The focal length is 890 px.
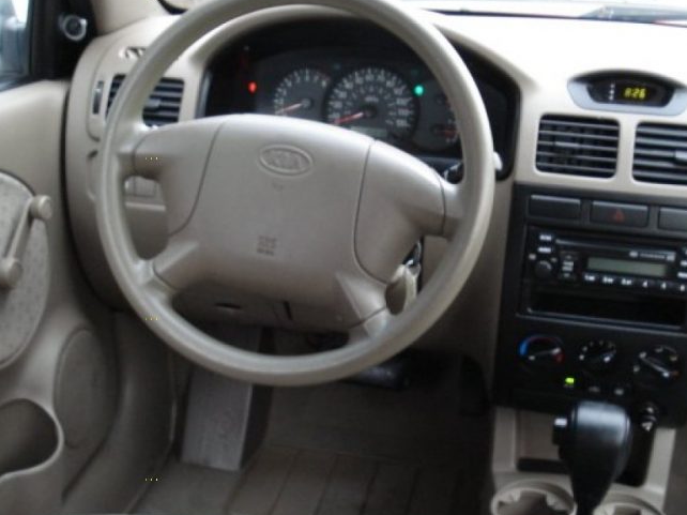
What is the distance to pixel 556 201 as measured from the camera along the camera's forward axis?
1538 millimetres

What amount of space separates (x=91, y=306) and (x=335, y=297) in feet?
2.95

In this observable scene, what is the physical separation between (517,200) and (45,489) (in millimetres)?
1010

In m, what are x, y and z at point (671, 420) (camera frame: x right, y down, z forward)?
(0.60, 0.30, 1.62)

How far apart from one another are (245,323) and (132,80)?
0.73m

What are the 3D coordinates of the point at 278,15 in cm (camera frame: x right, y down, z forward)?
(-12, -45, 167)

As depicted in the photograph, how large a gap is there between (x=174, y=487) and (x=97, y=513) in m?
0.25

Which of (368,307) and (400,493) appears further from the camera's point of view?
(400,493)

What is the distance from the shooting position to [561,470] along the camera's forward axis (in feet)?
5.60

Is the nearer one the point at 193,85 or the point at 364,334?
the point at 364,334

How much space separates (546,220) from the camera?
1.54 m

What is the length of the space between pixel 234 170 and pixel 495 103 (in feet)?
2.18

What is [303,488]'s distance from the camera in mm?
2142

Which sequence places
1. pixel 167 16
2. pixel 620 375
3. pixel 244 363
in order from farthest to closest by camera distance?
pixel 167 16, pixel 620 375, pixel 244 363

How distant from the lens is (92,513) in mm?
1903

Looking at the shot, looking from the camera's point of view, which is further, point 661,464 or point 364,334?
point 661,464

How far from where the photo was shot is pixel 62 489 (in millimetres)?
1758

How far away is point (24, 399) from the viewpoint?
1683 mm

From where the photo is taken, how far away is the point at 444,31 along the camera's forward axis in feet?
5.30

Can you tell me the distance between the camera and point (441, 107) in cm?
168

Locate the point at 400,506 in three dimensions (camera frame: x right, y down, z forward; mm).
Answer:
(133, 580, 2074)

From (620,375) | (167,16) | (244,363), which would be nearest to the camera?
(244,363)

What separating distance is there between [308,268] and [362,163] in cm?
16
